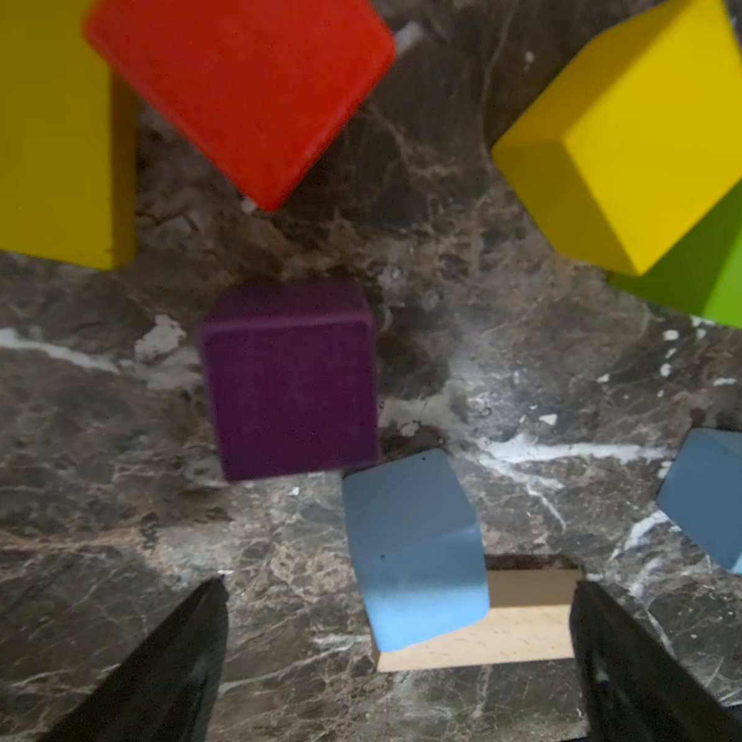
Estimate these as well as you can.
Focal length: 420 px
Is the tan block at pixel <520, 626> to the left or right of the gripper in the image?
Right
which way do i move the gripper sideways to line up with the purple cube at pixel <290, 378>?
Left
To put the purple cube at pixel <290, 378> at the tan block at pixel <520, 626>, which way in the frame must it move? Answer with up or down.
Down
To reach the purple cube at pixel <290, 378>, which is stationary, would the tan block at pixel <520, 626> move closer to the camera or farther from the camera?
Closer
